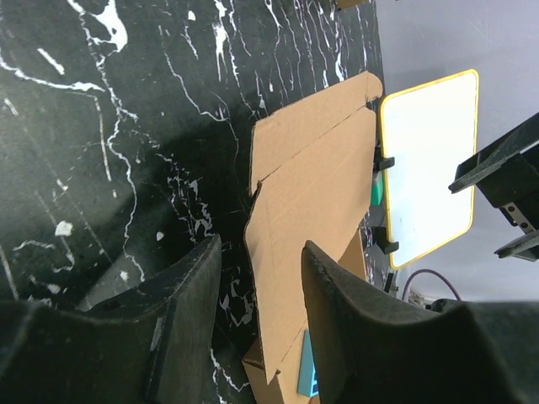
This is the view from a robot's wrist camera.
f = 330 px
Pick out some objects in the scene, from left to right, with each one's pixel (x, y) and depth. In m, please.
1. brown cardboard box: [312, 158], 0.212 m
2. green object: [377, 188], 0.484 m
3. white board with yellow edge: [429, 130], 0.512 m

